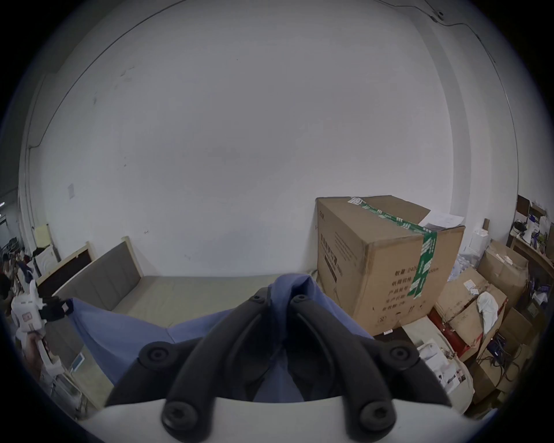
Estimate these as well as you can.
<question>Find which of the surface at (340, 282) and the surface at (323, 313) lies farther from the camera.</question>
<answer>the surface at (340, 282)</answer>
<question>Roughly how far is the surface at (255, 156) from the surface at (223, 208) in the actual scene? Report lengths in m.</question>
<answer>approx. 0.370 m</answer>
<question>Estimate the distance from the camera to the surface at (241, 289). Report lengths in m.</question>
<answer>approx. 0.973 m</answer>
